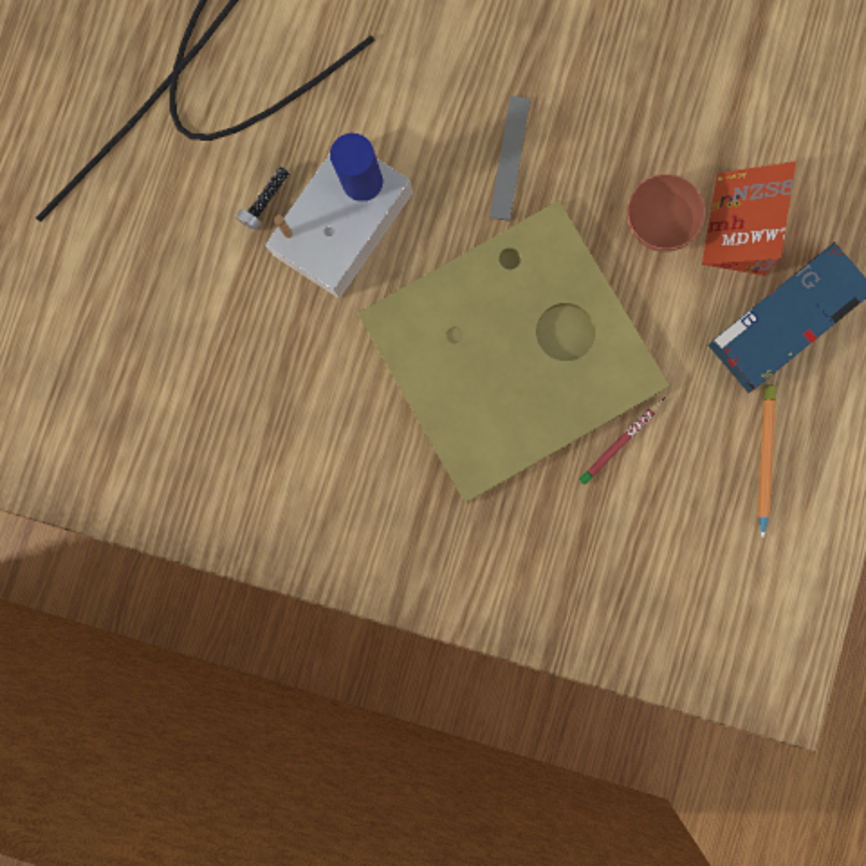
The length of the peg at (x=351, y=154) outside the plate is 6.5 centimetres.
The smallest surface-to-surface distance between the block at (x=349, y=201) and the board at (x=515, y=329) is 2.3 centimetres.
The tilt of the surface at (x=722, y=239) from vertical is 44°.
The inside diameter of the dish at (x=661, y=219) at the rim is 6.6 centimetres.
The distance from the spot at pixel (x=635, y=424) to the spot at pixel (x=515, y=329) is 13.6 centimetres.
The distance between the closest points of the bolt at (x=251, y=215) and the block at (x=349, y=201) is 2.2 centimetres.
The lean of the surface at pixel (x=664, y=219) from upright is 90°.
